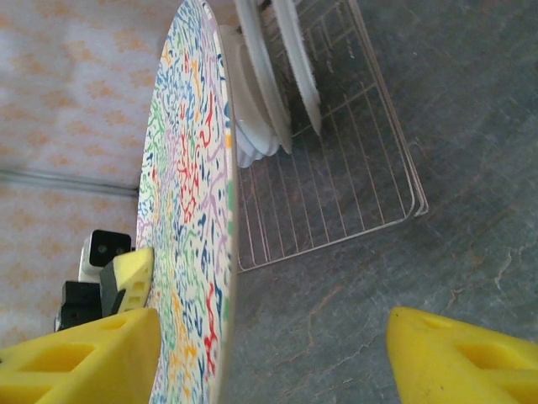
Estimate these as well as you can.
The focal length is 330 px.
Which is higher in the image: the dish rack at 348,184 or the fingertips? the dish rack at 348,184
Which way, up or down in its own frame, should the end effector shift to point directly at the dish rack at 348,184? down
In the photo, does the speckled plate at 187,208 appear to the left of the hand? yes
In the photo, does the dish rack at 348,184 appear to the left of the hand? no
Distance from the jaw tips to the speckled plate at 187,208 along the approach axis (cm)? 8.4 centimetres
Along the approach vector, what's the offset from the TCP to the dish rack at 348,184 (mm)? 390 millimetres
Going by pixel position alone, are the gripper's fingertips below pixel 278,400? no
